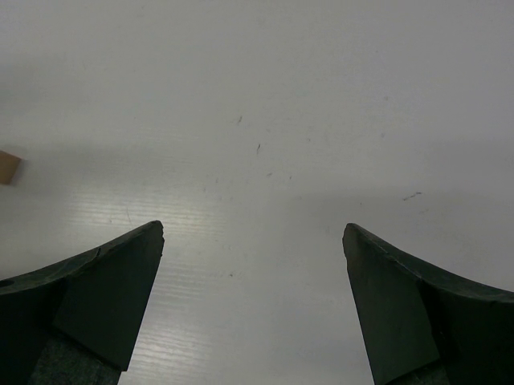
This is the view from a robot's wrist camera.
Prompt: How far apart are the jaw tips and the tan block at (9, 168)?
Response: Approximately 30.4 cm.

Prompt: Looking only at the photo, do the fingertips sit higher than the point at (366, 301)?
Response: Yes.

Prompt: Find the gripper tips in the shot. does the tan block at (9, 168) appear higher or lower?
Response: Higher.

